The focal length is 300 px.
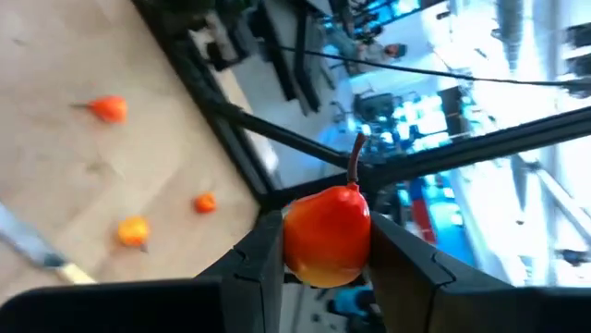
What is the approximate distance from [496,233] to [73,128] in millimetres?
4425

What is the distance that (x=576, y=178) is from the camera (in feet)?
10.707

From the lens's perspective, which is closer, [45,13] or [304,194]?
[45,13]

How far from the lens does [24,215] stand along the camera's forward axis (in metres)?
0.239

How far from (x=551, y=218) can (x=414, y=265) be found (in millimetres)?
4505

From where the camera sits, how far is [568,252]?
336.6 centimetres

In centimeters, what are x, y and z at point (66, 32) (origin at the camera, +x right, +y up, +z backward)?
(-24.4, 14.4, -31.1)

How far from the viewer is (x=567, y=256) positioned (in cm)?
336.6

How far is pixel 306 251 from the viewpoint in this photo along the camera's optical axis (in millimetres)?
90

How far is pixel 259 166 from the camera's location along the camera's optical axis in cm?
58.8

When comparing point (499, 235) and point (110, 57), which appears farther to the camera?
point (499, 235)

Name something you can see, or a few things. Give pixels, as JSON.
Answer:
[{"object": "stem", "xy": [353, 166]}]

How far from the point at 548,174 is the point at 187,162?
4346 mm

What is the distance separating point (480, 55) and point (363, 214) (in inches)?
162.06

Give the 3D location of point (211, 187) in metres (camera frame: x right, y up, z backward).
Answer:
(-0.134, -0.027, -0.467)

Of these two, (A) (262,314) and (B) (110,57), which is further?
(B) (110,57)

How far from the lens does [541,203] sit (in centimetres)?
350.8

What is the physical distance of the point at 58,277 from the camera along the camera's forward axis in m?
0.250
